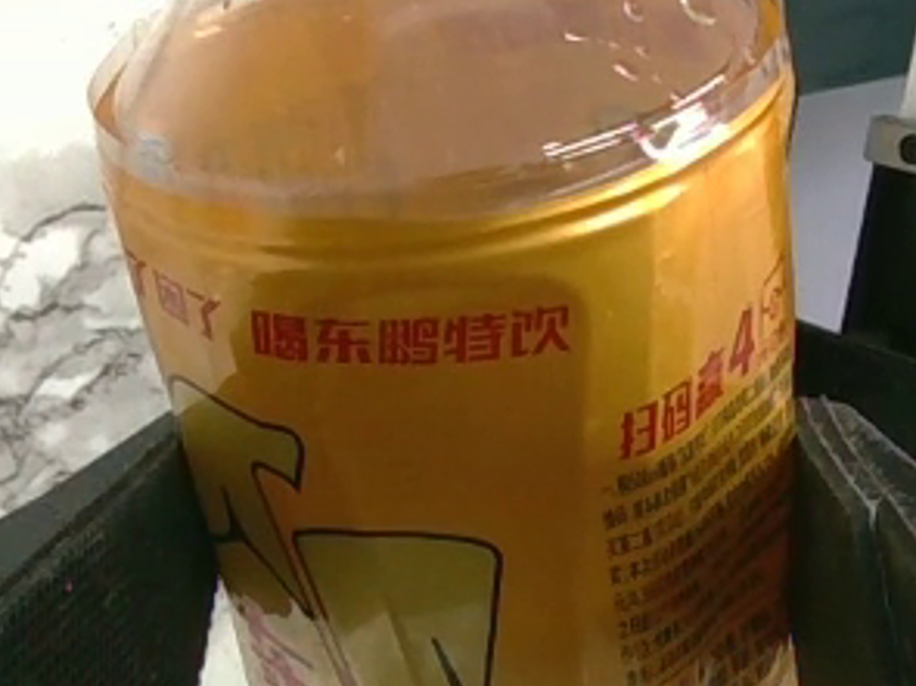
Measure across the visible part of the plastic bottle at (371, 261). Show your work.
Real size ≈ 5.7 cm
Endpoints: (132, 272), (790, 243)
Apparent size = √((790 - 132)² + (272 - 243)²) = 659 px
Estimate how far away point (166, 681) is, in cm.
11.7
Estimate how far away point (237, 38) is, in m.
0.111
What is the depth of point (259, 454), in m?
0.115
